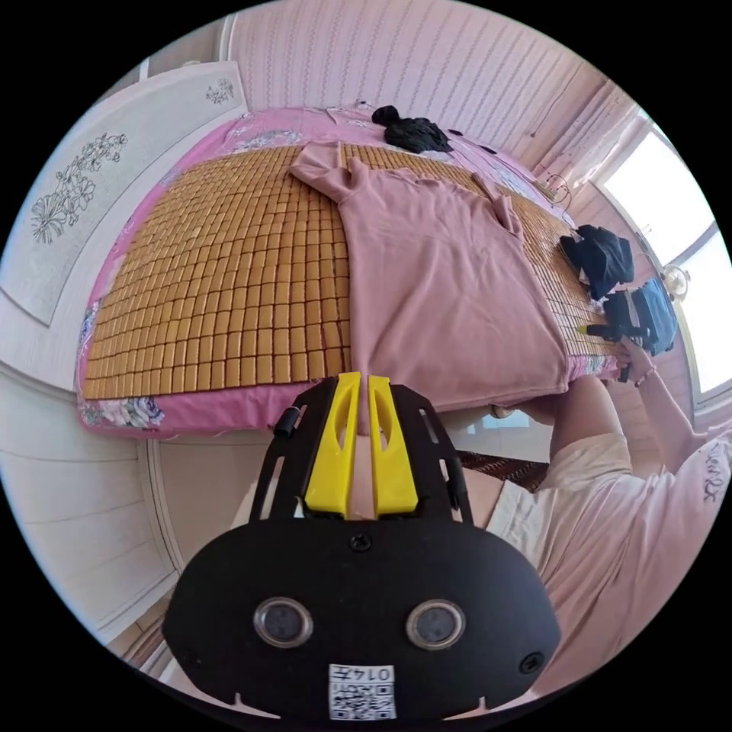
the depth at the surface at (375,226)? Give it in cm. 35.9
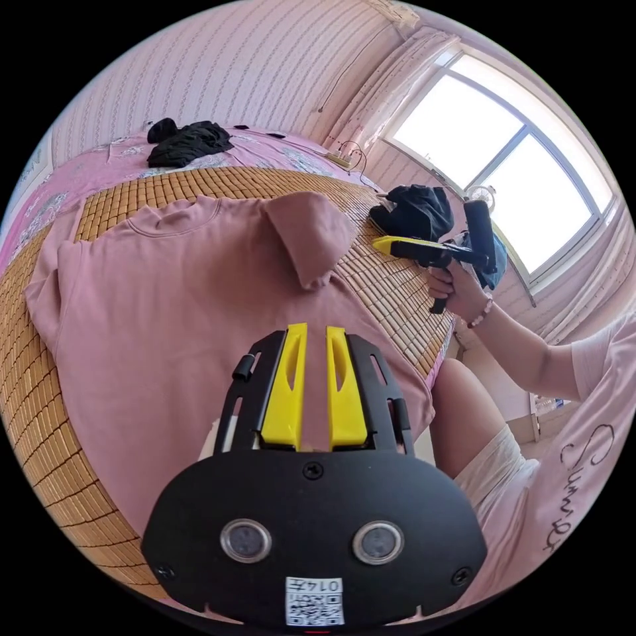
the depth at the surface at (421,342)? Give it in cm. 39.9
